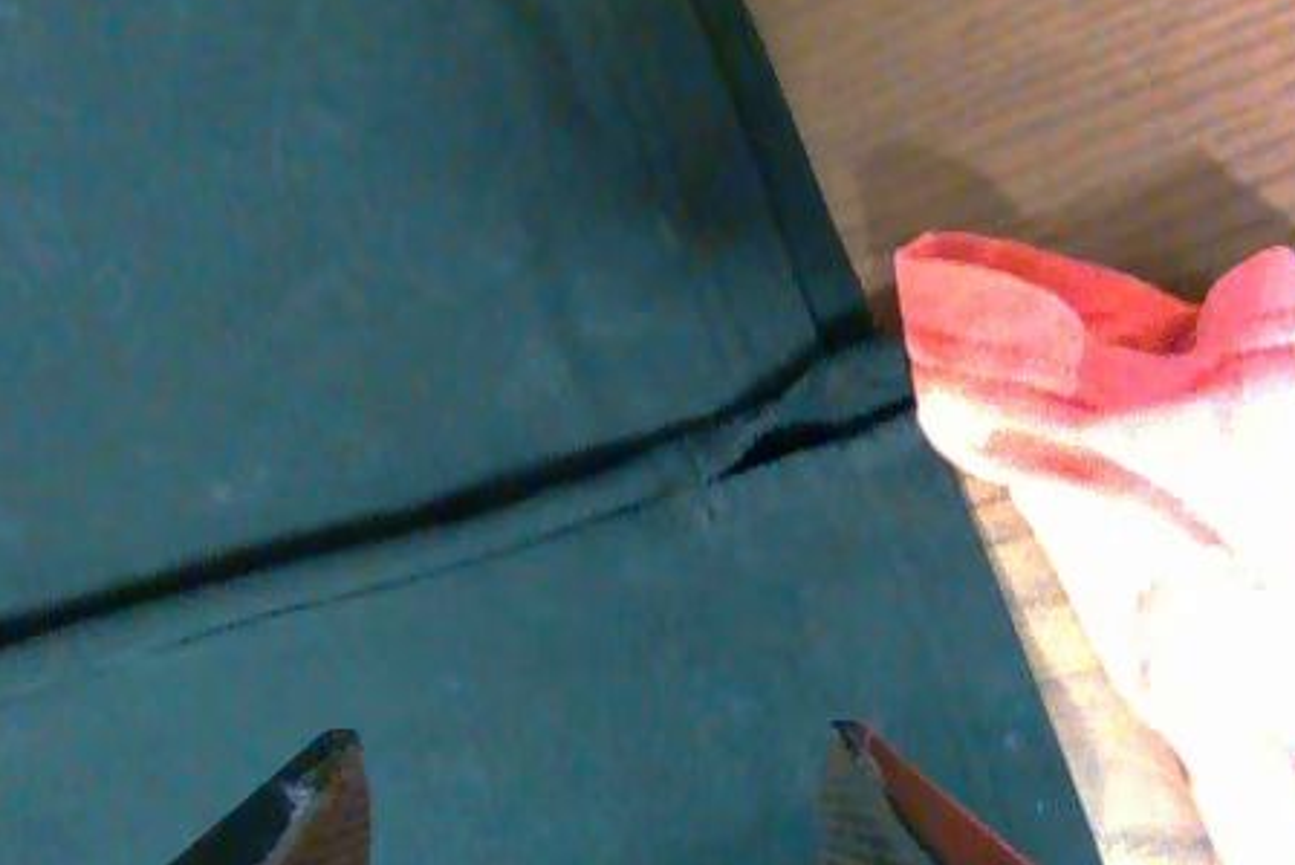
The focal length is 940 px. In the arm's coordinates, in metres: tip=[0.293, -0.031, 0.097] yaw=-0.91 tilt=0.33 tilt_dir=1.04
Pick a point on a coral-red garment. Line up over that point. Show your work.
Coral-red garment: at (1247, 446)
Where the gripper would land: (654, 560)
Offset right in the picture ≈ 0.099 m
Offset up in the picture ≈ 0.029 m
Picture right, in the arm's axes = (cos(yaw), sin(yaw)) = (cos(-0.91), sin(-0.91)) = (0.614, -0.790)
Picture up, in the arm's axes = (-sin(yaw), cos(yaw)) = (0.790, 0.614)
Move = offset right × picture right + offset up × picture up = 0.099 × (0.614, -0.790) + 0.029 × (0.790, 0.614) = (0.084, -0.060) m
New position = tip + move = (0.293, -0.031) + (0.084, -0.060) = (0.377, -0.091) m
Distance to move = √(0.084² + (-0.060)²) = 0.103 m
Lined up before moving (within 0.02 m)? 0.103 ≥ 0.02, so no
